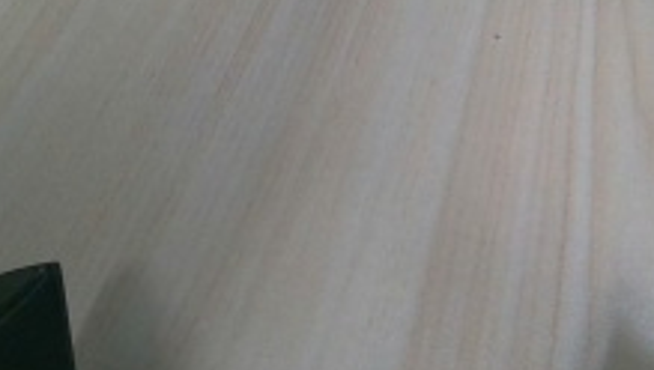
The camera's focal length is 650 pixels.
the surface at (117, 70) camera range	12.8 cm
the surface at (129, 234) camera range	10.9 cm
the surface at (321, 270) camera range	10.6 cm
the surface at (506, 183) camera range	11.6 cm
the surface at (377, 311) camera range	10.2 cm
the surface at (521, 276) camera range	10.6 cm
